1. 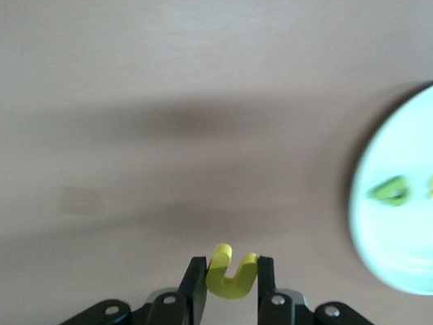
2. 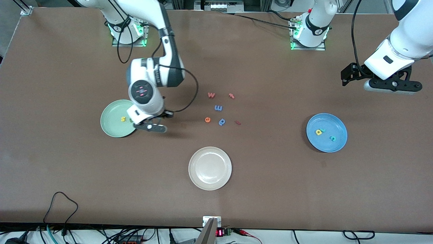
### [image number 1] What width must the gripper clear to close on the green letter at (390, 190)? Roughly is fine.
Close to 29 millimetres.

